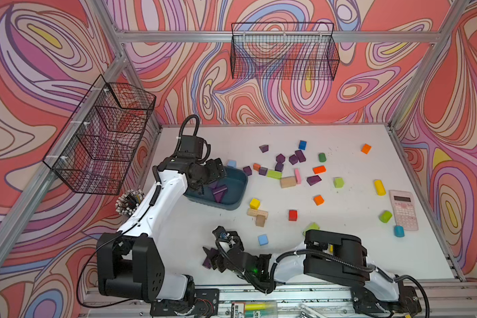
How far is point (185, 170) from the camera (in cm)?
58.2
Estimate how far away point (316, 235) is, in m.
0.541
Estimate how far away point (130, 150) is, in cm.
73.1
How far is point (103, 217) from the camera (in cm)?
86.0
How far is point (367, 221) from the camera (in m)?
0.921
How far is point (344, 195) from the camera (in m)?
0.992
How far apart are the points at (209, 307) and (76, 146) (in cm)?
60.1
